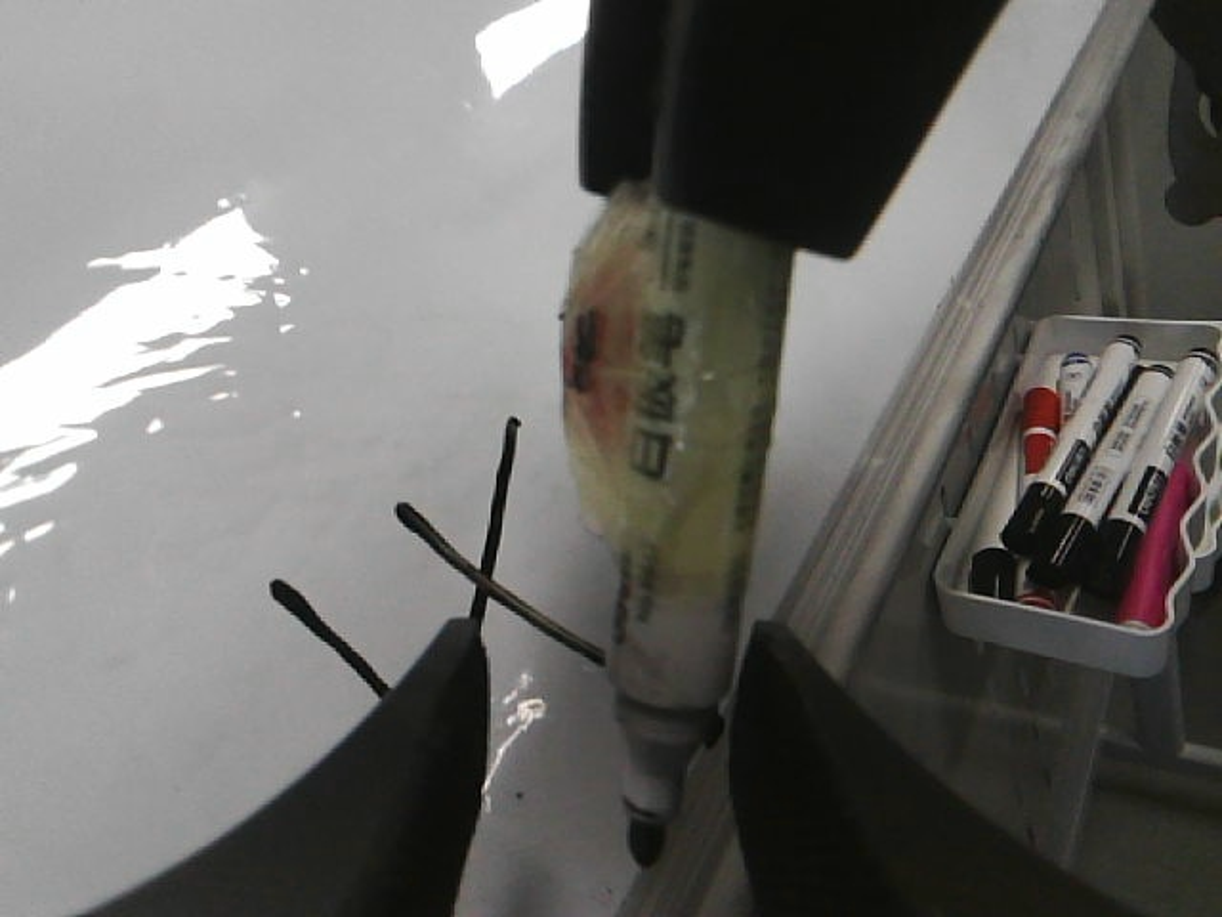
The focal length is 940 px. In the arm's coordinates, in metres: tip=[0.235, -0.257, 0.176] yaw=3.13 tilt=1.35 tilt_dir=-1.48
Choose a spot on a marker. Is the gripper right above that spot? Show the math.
Marker: at (1066, 545)
Spot straight below the gripper: (625, 716)
Error right in the picture: about 0.112 m
Error up in the picture: about 0.207 m
Picture right, in the arm's axes = (cos(yaw), sin(yaw)) = (cos(3.13), sin(3.13)) = (-1.000, 0.012)
Picture up, in the arm's axes = (-sin(yaw), cos(yaw)) = (-0.012, -1.000)
Move = error right * picture right + error up * picture up = 0.112 * (-1.000, 0.012) + 0.207 * (-0.012, -1.000) = (-0.114, -0.206) m
New position = tip + move = (0.235, -0.257) + (-0.114, -0.206) = (0.121, -0.463) m
Distance to move = sqrt((-0.114)^2 + (-0.206)^2) = 0.235 m
Lined up (within 0.02 m)? 0.235 >= 0.02, so no
